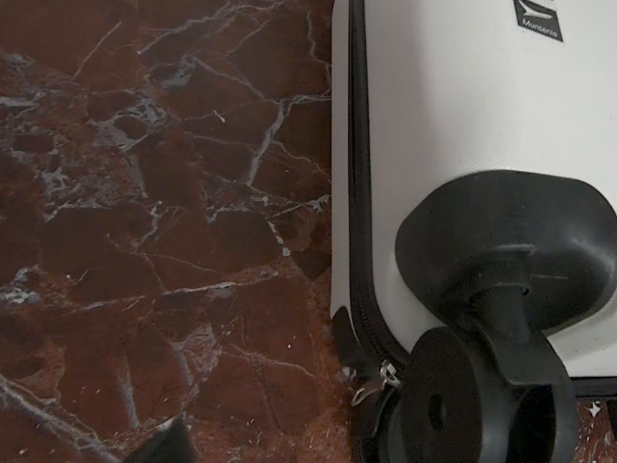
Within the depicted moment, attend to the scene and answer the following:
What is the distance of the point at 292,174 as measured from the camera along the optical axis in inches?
15.43

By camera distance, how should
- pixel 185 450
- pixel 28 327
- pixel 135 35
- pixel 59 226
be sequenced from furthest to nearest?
pixel 135 35
pixel 59 226
pixel 28 327
pixel 185 450

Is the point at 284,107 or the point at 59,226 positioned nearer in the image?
the point at 59,226

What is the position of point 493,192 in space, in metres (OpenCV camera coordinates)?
(0.072, -0.014, 0.177)

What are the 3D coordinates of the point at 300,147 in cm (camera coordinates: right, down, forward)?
(-0.3, -6.5, 40.3)

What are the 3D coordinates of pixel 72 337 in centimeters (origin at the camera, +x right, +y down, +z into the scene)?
(-12.5, 5.3, 31.7)

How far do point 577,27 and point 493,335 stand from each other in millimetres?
162

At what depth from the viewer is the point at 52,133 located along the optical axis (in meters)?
0.356

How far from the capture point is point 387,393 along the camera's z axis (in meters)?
0.299

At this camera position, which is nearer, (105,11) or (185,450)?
(185,450)

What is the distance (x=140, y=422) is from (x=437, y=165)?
219mm

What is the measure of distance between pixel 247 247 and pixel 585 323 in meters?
0.233

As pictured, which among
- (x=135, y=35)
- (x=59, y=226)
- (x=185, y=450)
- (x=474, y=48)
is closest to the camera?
(x=185, y=450)

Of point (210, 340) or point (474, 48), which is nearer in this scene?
point (474, 48)

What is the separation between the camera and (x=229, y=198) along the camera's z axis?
37.2 centimetres

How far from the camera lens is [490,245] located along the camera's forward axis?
0.565 feet

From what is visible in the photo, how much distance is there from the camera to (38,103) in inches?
14.22

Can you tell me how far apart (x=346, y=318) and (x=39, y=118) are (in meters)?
0.234

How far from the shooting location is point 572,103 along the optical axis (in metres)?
0.196

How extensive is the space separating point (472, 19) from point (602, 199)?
0.098 meters

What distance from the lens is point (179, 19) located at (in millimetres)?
416

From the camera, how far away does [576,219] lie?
17.2 centimetres

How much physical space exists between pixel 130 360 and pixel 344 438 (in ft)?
0.447
